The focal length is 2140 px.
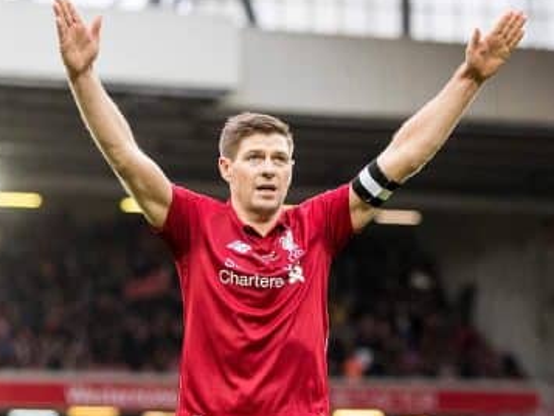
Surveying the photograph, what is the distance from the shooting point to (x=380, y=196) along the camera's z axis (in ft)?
24.4

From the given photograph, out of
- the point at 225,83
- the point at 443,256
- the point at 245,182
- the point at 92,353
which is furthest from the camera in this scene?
the point at 443,256

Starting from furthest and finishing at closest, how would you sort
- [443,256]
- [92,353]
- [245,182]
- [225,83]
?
[443,256], [92,353], [225,83], [245,182]

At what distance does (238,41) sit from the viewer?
35491mm

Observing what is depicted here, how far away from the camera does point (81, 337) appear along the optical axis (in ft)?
142

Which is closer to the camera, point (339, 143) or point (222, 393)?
point (222, 393)

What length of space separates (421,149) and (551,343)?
42269 mm

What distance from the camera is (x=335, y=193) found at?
7.60 meters

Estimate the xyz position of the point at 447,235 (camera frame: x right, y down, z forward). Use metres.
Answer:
(4.15, 0.66, 51.83)

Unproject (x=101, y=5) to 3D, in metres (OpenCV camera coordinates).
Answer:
(-2.84, -3.28, 34.63)

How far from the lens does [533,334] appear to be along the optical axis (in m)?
49.5

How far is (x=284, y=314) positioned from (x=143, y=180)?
664 millimetres

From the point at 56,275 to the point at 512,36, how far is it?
124ft

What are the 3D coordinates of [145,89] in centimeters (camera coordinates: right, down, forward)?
(-212, -191, 3435)

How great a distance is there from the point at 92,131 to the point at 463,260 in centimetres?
4457

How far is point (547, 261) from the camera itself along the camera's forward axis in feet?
162

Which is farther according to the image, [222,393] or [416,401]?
[416,401]

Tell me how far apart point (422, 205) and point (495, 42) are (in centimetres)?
3889

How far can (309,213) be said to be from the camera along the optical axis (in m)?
7.54

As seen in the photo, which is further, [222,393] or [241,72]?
[241,72]

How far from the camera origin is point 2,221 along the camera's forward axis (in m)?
45.8

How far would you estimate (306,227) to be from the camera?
7502mm

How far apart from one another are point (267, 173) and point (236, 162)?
0.13 m
